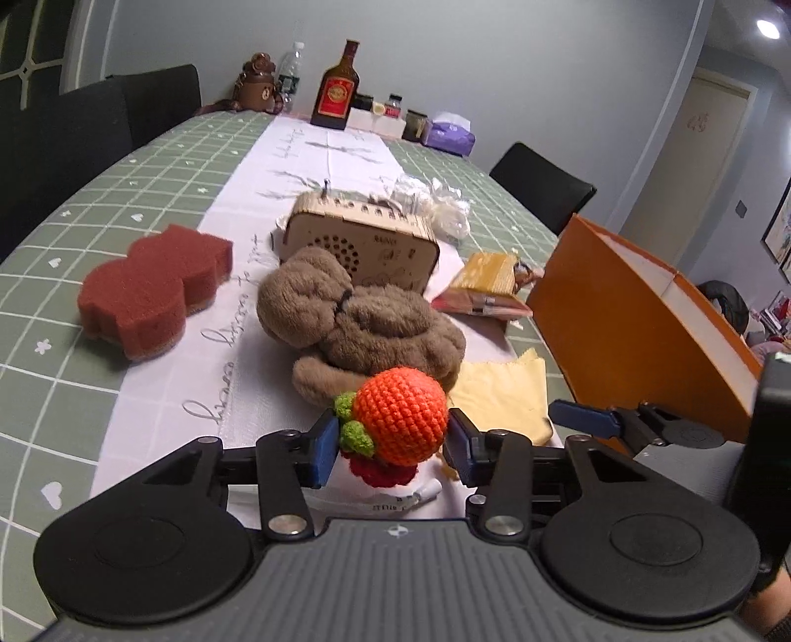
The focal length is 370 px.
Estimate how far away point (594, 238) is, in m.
0.301
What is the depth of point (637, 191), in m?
1.312
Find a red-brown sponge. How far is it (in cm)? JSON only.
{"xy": [136, 301], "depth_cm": 17.8}
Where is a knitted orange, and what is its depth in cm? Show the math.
Position in the image: (402, 409)
Edge pixels: (380, 373), (429, 457)
Size in pixels = √((429 − 380)² + (457 − 373)²) = 97 px
Physical size ≈ 3.7 cm
Depth = focal length × physical size ÷ size in pixels = 370 × 3.7 ÷ 97 = 14.1 cm
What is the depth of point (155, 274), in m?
0.201
